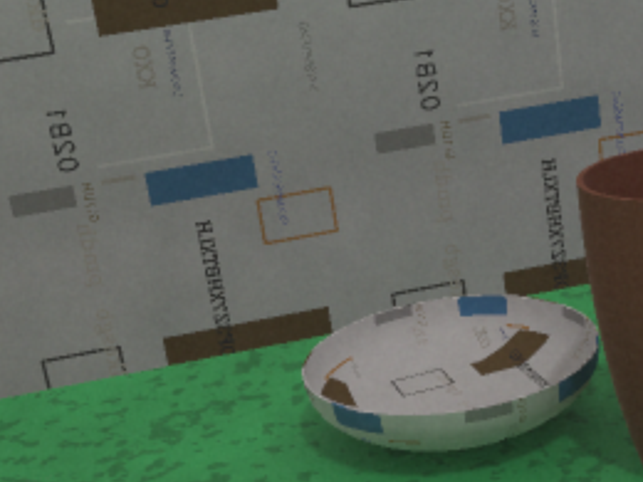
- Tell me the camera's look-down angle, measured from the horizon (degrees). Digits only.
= 17
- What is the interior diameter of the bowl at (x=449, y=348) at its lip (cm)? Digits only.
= 12.6
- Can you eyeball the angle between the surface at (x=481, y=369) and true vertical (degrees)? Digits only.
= 88
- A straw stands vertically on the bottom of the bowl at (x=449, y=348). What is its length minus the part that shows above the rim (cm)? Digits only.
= 2.6
